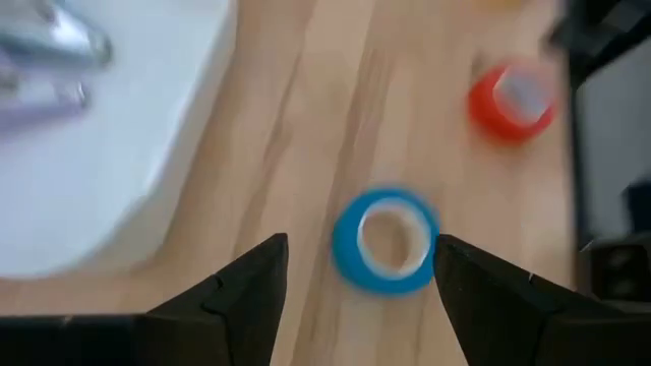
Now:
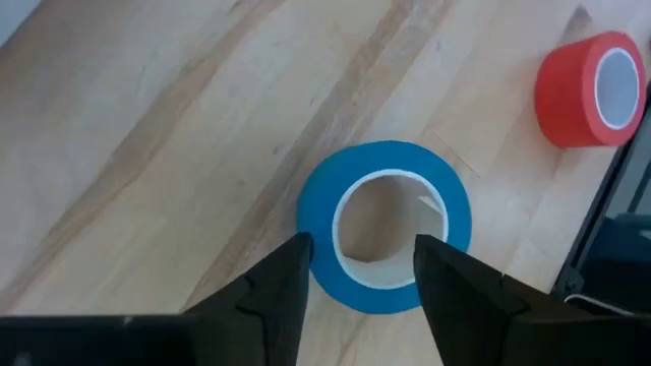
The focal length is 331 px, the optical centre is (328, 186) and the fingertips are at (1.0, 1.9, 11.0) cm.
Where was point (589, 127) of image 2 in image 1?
[518, 125]
